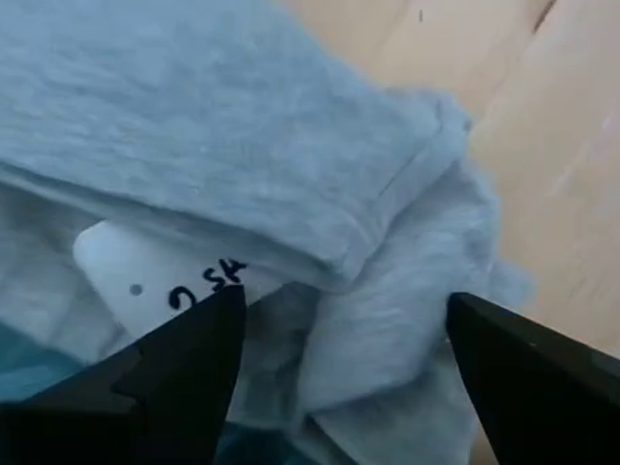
Along the viewing direction, how far away is the white label near (162,285)?
About 10.3 cm
Operator check: the light grey garment near (209,123) left or right of TCP?
Left
Before grasping the white label near (162,285), should you move the gripper right?
No
